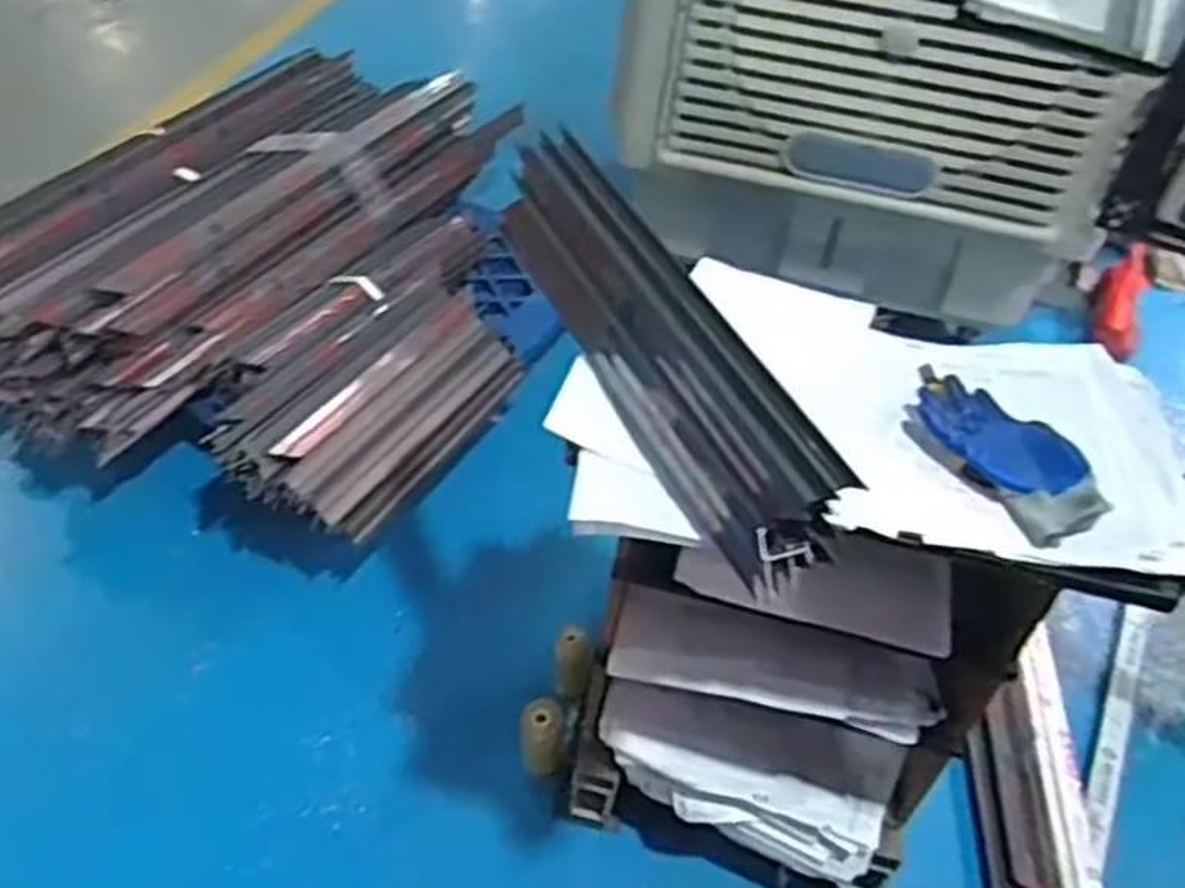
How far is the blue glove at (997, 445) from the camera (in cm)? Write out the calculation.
Edges: (917, 367), (1093, 526)
True size ~ 23.3 cm
Apparent size = sqrt((1093 - 917)**2 + (526 - 367)**2) = 237 px
Focal length ~ 1020 px
Distance = focal length * true size / apparent size = 1020 * 23.3 / 237 = 100.3 cm
